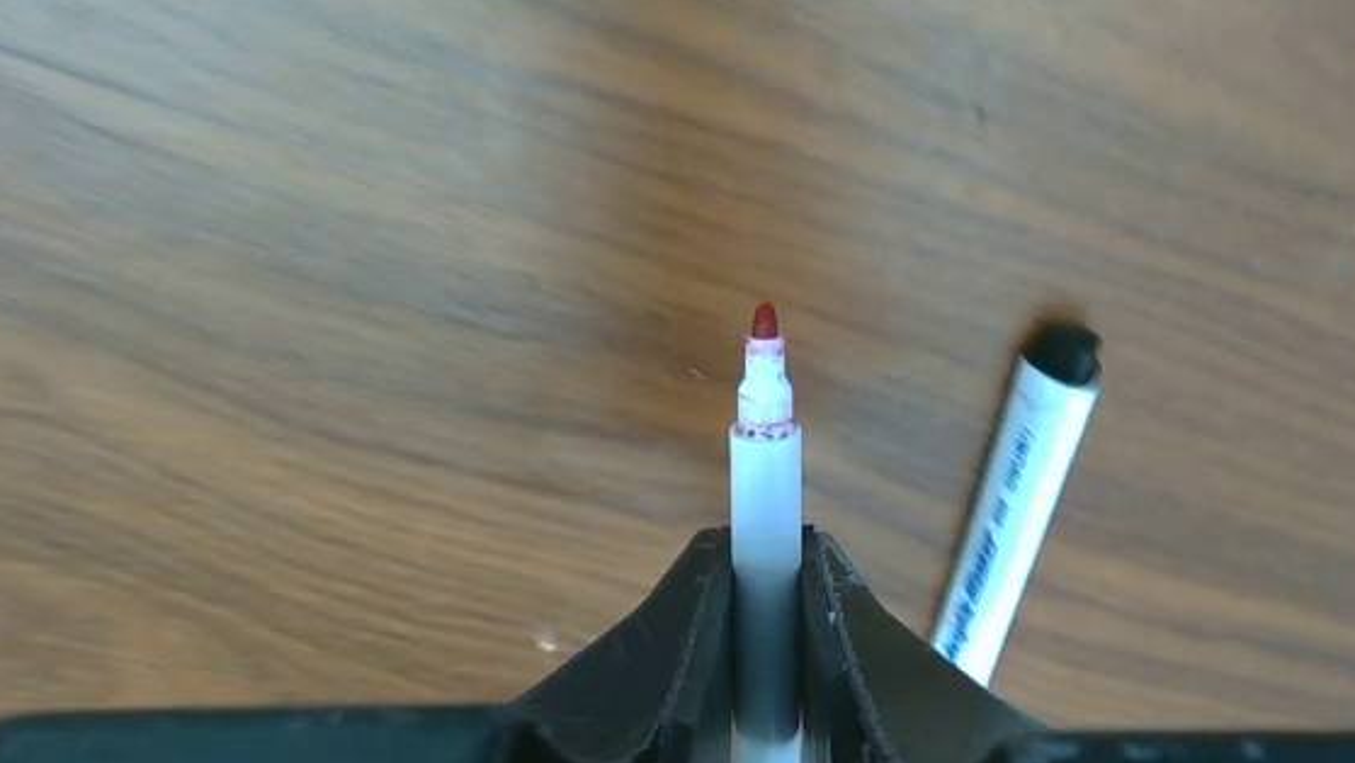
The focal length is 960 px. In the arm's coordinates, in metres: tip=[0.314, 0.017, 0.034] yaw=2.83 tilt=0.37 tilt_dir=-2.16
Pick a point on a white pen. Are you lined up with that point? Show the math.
White pen: pixel (763, 472)
Where the gripper would land: (765, 548)
Offset right in the image ≈ -0.002 m
Offset up in the image ≈ 0.026 m
Image right, in the arm's axes = (cos(yaw), sin(yaw)) = (cos(2.83), sin(2.83)) = (-0.952, 0.307)
Image up, in the arm's axes = (-sin(yaw), cos(yaw)) = (-0.307, -0.952)
Move = offset right × image right + offset up × image up = -0.002 × (-0.952, 0.307) + 0.026 × (-0.307, -0.952) = (-0.006, -0.025) m
Target = tip + move = (0.314, 0.017) + (-0.006, -0.025) = (0.308, -0.008) m
Distance to move = √((-0.006)² + (-0.025)²) = 0.026 m
Lined up (within 0.02 m)? 0.026 ≥ 0.02, so no
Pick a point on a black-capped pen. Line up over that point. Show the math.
Black-capped pen: pixel (1016, 504)
Where the gripper would land: (765, 548)
Offset right in the image ≈ 0.046 m
Offset up in the image ≈ -0.007 m, ignoring height (the point only appears above the landing spot because of the viewpoint)
Image right, in the arm's axes = (cos(yaw), sin(yaw)) = (cos(2.83), sin(2.83)) = (-0.952, 0.307)
Image up, in the arm's axes = (-sin(yaw), cos(yaw)) = (-0.307, -0.952)
Move = offset right × image right + offset up × image up = 0.046 × (-0.952, 0.307) + (-0.007) × (-0.307, -0.952) = (-0.042, 0.021) m
Target = tip + move = (0.314, 0.017) + (-0.042, 0.021) = (0.272, 0.038) m
Distance to move = √((-0.042)² + 0.021²) = 0.047 m
Lined up already (within 0.02 m)? 0.047 ≥ 0.02, so no
